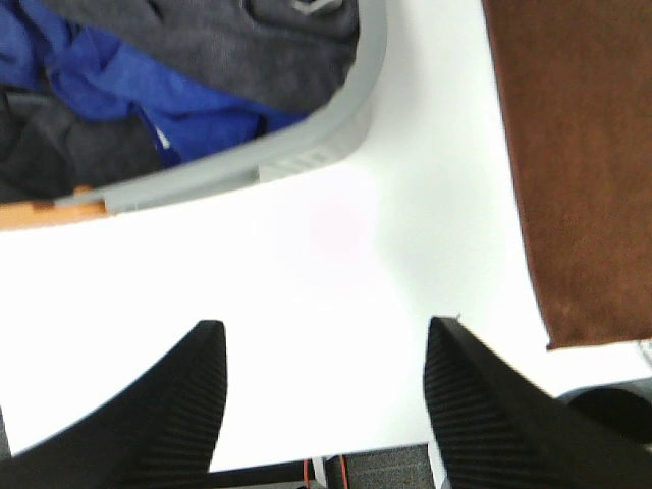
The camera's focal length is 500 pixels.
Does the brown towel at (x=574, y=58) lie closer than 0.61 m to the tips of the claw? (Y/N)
Y
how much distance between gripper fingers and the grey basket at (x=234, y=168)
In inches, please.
The gap is 4 in.
